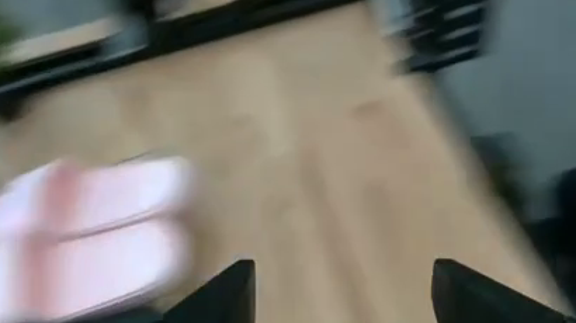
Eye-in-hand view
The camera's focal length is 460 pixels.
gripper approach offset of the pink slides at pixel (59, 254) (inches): 11.8
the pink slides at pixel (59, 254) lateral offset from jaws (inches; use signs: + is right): -9.8
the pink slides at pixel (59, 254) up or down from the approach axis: down
